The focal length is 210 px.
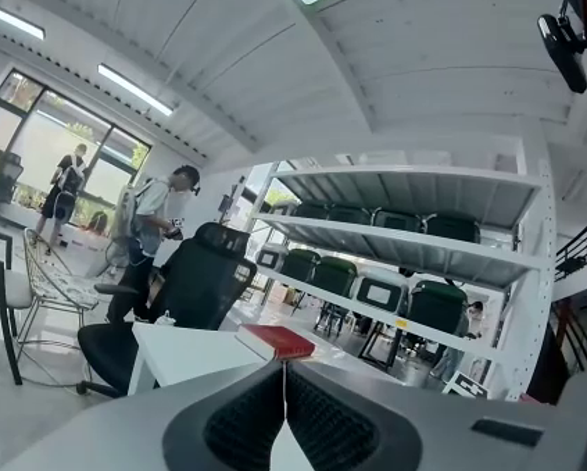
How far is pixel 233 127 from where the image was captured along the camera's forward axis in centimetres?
335.7

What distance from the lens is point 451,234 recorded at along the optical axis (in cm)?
104.8

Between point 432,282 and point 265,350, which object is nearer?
point 265,350

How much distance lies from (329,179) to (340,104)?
1247 millimetres

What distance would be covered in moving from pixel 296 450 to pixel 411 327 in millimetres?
833

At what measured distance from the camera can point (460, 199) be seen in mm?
1248

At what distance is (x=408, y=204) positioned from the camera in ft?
5.328

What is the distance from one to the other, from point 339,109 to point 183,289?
2.561m

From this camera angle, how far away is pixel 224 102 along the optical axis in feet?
9.513

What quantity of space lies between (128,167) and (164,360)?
5473mm

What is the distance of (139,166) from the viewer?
167.34 inches

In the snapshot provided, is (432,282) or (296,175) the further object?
(296,175)

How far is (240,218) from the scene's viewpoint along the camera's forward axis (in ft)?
21.257

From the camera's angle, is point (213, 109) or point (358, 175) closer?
point (358, 175)

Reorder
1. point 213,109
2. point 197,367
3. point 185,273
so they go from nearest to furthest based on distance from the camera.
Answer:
point 197,367
point 185,273
point 213,109

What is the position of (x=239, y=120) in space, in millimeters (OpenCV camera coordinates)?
(-874, -1925, 3254)

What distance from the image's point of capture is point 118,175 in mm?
3952

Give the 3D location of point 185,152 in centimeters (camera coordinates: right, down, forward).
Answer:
(-259.9, -208.0, 467.4)

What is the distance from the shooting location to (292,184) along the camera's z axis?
2.112 metres

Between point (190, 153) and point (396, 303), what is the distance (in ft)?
17.807

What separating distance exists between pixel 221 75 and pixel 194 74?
43.9 centimetres

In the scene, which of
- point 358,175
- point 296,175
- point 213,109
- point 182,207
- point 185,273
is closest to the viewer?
point 185,273

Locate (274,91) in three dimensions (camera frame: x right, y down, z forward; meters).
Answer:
(-0.233, -1.855, 2.454)
